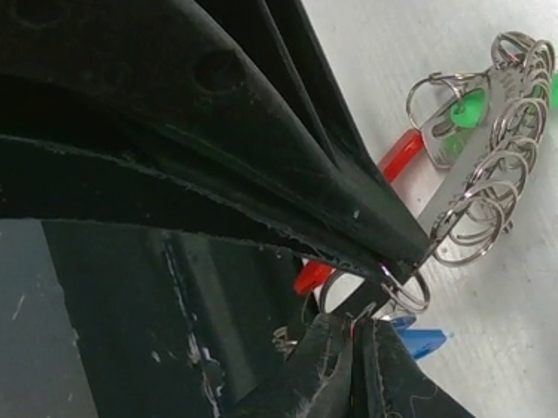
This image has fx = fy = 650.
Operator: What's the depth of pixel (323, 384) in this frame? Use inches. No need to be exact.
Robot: 4
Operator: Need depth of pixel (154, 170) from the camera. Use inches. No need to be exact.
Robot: 5
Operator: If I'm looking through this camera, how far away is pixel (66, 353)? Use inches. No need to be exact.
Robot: 14
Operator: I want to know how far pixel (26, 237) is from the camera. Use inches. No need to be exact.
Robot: 15
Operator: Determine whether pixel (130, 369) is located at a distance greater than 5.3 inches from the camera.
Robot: yes
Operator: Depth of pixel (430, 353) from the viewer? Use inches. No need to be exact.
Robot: 10
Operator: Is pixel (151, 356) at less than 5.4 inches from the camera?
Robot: no
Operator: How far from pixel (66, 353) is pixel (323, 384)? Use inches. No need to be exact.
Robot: 11
